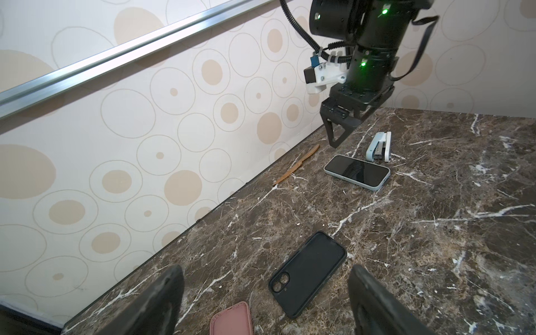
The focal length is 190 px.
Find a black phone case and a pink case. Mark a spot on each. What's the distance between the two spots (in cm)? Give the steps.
Black phone case: at (310, 268), depth: about 35.2 cm
Pink case: at (231, 321), depth: about 33.1 cm
Offset in the image plane: about 16.3 cm
Depth offset = 35.2 - 33.1 = 2.1 cm
Total distance = sqrt(offset in the image plane^2 + depth offset^2) = sqrt(16.3^2 + 2.1^2) = 16.4 cm
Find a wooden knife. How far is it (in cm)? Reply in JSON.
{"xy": [294, 168], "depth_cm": 59.2}
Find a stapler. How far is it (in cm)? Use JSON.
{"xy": [378, 151], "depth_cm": 49.0}
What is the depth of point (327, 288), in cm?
32.0
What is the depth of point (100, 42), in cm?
37.7
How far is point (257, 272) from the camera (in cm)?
38.4
